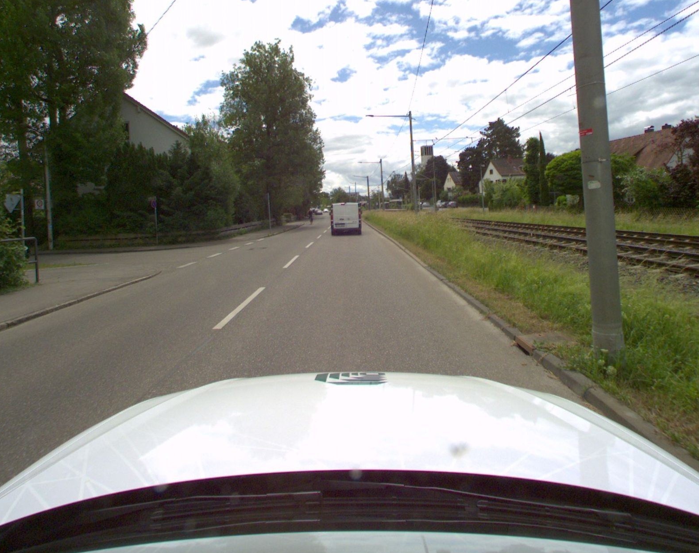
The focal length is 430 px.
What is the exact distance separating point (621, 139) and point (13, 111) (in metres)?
62.2

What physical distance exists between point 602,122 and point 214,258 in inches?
557

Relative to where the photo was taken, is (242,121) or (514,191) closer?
(242,121)

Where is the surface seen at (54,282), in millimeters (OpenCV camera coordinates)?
(-7550, 133, 11044)

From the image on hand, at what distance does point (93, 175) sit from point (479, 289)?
27656 mm

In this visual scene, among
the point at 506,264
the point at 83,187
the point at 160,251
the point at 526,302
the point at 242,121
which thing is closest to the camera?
the point at 526,302

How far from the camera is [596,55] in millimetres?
3565

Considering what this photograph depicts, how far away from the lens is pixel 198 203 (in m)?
26.4

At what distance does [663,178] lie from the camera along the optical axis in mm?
27607

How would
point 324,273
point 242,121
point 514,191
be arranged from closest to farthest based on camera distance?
1. point 324,273
2. point 242,121
3. point 514,191

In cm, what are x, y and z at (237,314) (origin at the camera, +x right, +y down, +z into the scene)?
(-166, 53, 644)

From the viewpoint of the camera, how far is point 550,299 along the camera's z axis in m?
6.00

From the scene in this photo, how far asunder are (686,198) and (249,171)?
33397mm

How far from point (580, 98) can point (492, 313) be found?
318 centimetres

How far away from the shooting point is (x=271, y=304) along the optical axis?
710 cm

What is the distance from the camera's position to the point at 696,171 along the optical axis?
24613 mm

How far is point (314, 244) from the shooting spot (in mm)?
18599

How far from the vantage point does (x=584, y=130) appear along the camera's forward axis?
3739 mm

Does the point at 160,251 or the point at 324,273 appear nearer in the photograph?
the point at 324,273

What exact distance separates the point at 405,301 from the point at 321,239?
1449 cm

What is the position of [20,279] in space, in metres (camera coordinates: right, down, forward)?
(-8.18, 0.06, 10.69)

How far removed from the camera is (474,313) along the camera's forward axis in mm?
6332

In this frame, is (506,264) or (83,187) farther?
(83,187)
